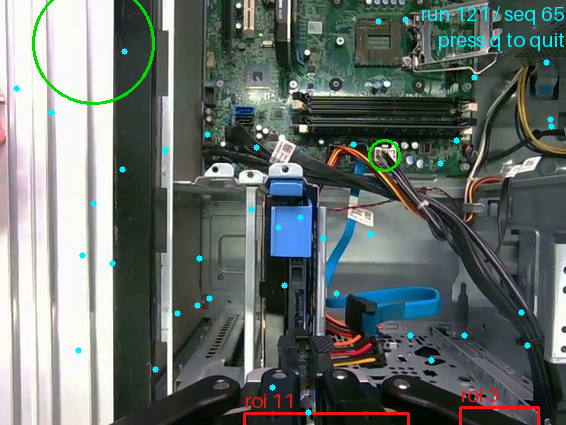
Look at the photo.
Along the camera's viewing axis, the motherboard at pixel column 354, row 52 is 319 millimetres out.
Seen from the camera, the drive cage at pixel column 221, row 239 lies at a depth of 339 millimetres.
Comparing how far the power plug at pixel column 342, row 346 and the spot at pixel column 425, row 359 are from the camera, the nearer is the power plug at pixel column 342, row 346.
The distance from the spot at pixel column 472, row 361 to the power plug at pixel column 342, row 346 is 139 millimetres.
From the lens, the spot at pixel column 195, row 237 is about 311 millimetres away.
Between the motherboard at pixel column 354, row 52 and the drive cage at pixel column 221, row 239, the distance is 213 millimetres.
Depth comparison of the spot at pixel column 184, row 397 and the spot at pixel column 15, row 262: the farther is the spot at pixel column 15, row 262.
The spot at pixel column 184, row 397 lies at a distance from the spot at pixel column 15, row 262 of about 346 millimetres.
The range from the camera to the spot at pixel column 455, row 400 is 99 millimetres.
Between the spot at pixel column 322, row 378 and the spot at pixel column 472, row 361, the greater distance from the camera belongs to the spot at pixel column 472, row 361.
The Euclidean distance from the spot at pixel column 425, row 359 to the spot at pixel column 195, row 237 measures 216 millimetres.
